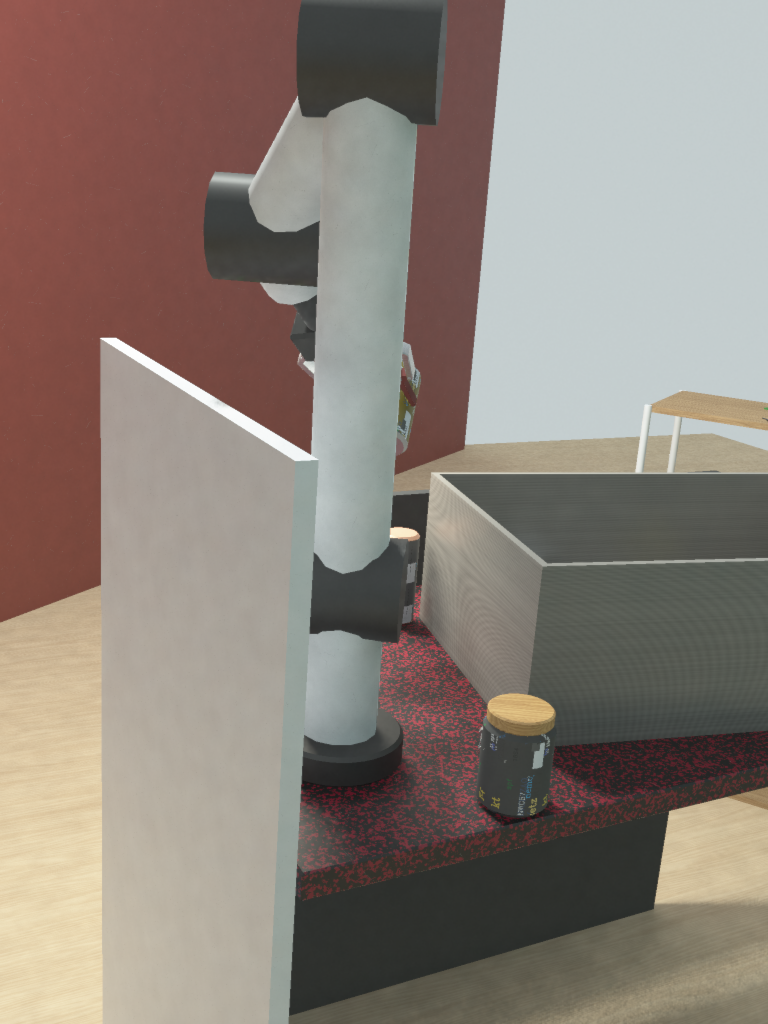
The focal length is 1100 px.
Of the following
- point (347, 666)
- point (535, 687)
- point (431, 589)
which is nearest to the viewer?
point (347, 666)

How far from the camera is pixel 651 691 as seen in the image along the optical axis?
1283 millimetres

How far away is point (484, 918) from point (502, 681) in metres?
0.995

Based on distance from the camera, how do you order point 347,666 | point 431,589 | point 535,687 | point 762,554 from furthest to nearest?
1. point 762,554
2. point 431,589
3. point 535,687
4. point 347,666

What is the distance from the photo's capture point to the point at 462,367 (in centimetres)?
622.3

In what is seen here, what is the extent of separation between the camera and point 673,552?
66.94 inches

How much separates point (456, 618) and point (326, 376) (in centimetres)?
52.4

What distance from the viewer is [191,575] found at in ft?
3.747

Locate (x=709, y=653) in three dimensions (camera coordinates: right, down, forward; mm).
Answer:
(380, 165, 1289)

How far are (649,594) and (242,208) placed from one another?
1.996ft

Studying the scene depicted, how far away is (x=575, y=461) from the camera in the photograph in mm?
6359

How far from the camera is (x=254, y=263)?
1118 mm

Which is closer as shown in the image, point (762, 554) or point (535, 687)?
point (535, 687)

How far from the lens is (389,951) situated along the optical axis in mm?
2033

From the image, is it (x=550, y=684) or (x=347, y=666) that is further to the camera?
(x=550, y=684)

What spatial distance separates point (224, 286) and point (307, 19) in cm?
337.9

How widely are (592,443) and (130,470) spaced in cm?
577.3

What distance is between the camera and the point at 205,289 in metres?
4.127

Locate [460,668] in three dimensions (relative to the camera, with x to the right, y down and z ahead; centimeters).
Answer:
(10.1, 20.6, 145.5)

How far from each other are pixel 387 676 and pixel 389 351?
52.8cm

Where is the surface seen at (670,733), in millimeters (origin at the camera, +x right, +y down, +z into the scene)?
(339, 262, 1308)

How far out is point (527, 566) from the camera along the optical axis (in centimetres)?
123.7
